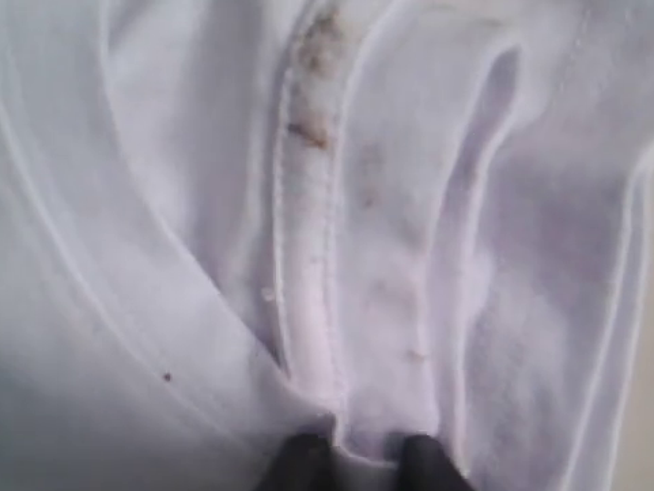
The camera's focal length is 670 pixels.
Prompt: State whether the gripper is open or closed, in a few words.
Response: Partly open

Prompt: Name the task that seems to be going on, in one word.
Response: Grasping

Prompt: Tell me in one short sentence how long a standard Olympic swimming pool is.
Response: A standard Olympic swimming pool is 50 metres long.

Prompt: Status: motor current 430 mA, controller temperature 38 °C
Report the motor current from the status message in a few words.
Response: 430 mA

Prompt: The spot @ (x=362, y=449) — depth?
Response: Roughly 0.11 metres

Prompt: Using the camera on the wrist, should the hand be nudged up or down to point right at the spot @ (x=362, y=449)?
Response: Up

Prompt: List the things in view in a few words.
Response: stained white cloth with stitched seams, dark gripper fingertips

